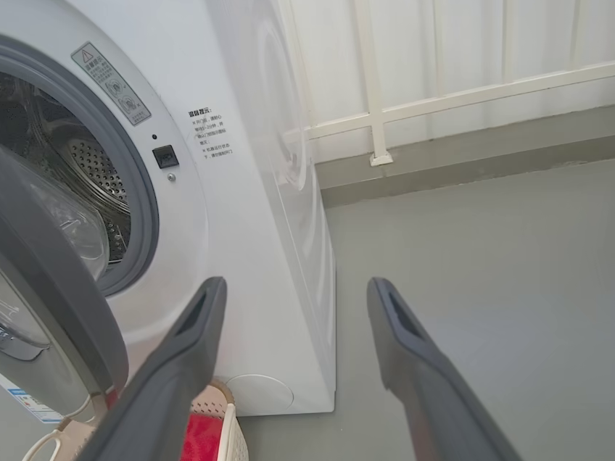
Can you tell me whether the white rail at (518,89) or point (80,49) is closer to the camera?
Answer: Point (80,49)
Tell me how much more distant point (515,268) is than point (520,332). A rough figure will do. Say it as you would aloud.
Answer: Fourteen centimetres
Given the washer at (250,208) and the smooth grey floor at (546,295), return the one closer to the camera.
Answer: The washer
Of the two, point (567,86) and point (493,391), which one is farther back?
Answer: Point (567,86)
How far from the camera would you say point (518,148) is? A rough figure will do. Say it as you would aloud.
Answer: One hundred three centimetres
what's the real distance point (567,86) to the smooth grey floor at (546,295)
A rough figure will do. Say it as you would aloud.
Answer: Seventy-five centimetres
